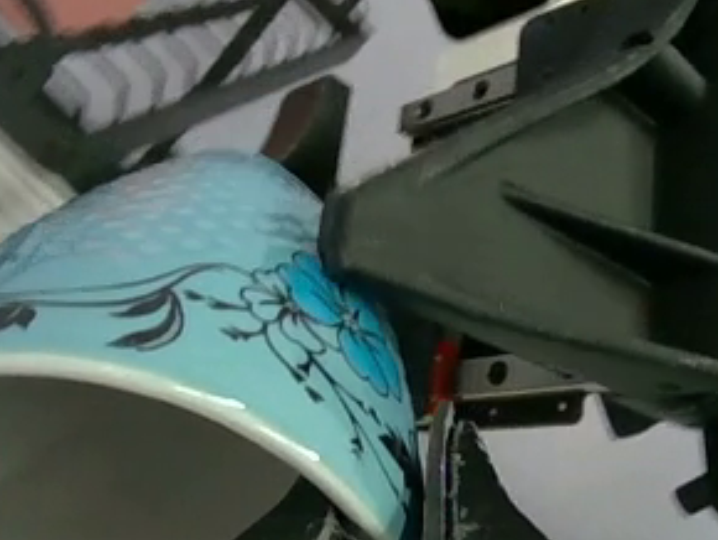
Along the camera's viewing axis, the spot at pixel [607, 263] is 17.2 cm out.
Looking through the camera, the spot at pixel [337, 256] is about 13.5 cm away.
Taking the spot at pixel [310, 509] as the reference, the spot at pixel [422, 291] is farther away by 2.3 cm.
The camera sees the spot at pixel [427, 276] at a depth of 14.3 cm.
The camera is separated from the spot at pixel [120, 268] by 11.4 cm.
From the viewpoint of this photo, the spot at pixel [231, 486] is 16.2 cm away.
